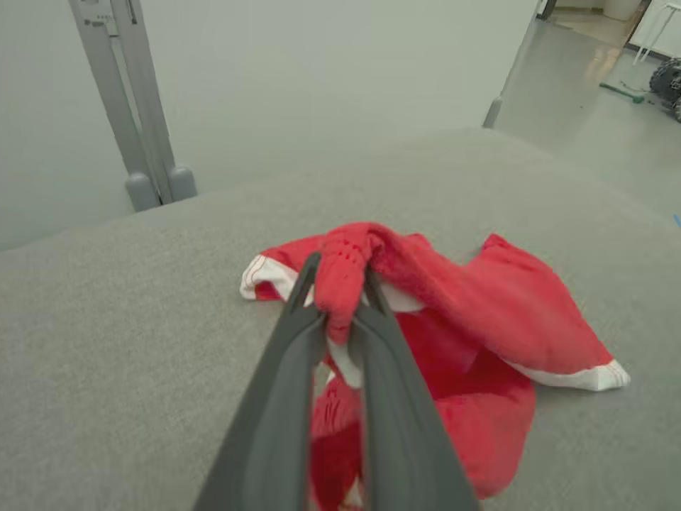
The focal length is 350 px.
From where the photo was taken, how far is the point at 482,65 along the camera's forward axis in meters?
0.907

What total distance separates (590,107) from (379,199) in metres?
2.506

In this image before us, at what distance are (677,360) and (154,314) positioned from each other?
0.414 metres

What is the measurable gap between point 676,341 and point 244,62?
0.646 metres

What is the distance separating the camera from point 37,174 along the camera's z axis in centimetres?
49.1

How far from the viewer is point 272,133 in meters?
0.671

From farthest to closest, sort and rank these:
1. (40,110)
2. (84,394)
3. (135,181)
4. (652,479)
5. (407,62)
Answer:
(407,62), (135,181), (40,110), (652,479), (84,394)

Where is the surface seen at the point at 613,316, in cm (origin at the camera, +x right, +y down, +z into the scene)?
(23.8, 5.3, 30.8)

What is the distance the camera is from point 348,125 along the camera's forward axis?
2.543ft

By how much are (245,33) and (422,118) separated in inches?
20.60

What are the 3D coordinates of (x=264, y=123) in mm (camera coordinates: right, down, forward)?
(-144, -253, 649)

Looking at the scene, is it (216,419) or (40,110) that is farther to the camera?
(40,110)

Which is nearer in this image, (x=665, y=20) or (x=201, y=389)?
(x=201, y=389)

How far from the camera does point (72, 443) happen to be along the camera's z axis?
182mm

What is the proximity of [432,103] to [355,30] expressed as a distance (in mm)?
336

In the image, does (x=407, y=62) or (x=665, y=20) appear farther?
(x=665, y=20)

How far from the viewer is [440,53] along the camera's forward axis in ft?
2.603

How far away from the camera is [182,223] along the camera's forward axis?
326 millimetres

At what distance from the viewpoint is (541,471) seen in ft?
0.696

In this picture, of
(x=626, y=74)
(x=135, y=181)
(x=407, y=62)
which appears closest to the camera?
(x=135, y=181)

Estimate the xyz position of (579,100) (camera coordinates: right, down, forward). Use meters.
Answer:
(1.520, -0.986, 2.194)

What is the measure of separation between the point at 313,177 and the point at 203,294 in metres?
0.206

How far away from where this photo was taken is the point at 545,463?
0.215 meters
